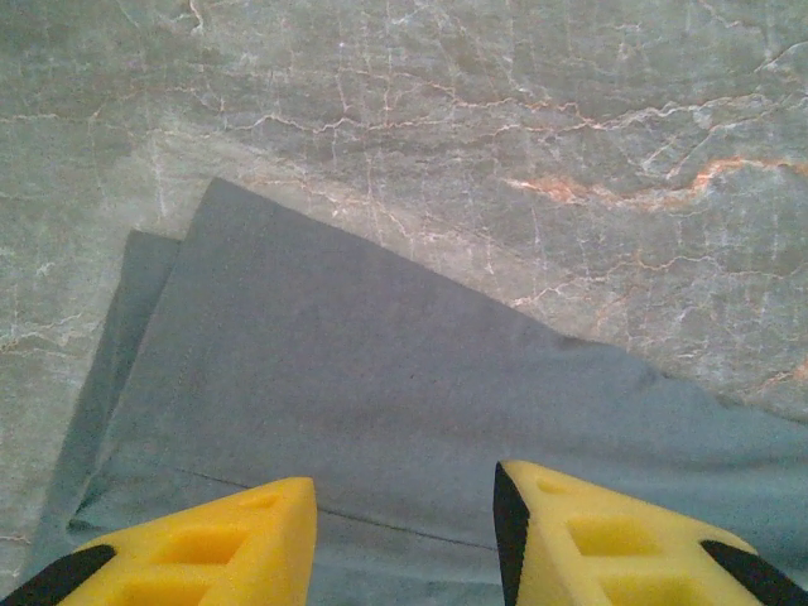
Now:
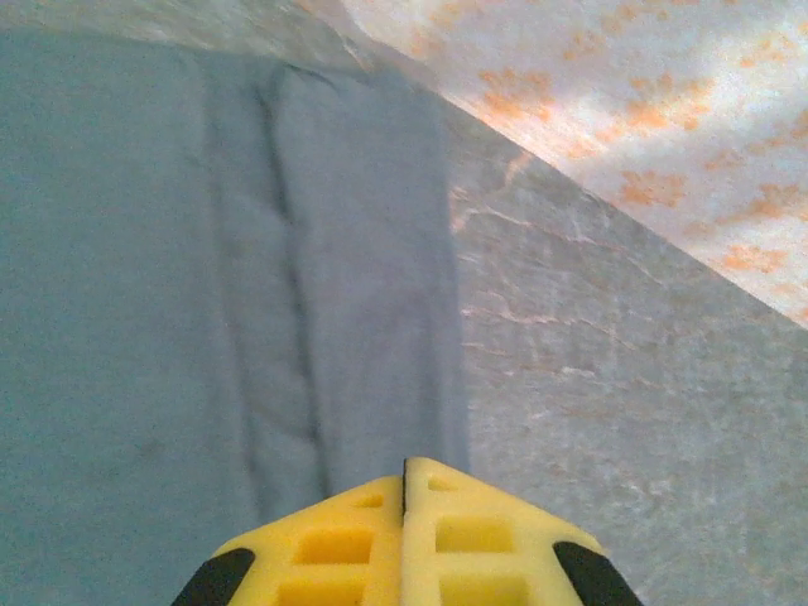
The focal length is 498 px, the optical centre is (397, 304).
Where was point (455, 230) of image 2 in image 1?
out of view
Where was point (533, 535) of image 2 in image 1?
on the gripper
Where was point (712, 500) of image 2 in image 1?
out of view
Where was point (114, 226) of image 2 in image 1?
out of view
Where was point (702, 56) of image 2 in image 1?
out of view
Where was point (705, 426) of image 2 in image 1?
out of view
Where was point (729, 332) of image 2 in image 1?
out of view
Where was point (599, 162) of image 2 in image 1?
out of view
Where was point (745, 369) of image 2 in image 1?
out of view
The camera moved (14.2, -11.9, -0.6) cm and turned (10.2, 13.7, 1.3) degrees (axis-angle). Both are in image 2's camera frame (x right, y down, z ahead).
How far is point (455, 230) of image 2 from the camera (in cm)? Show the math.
Match in image 1: out of view, so can't triangulate
Depth by eye ≈ 33.9 cm
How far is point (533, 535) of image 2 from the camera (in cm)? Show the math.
Match in image 1: it moves with the camera, so can't triangulate
Depth by eye ≈ 6.5 cm
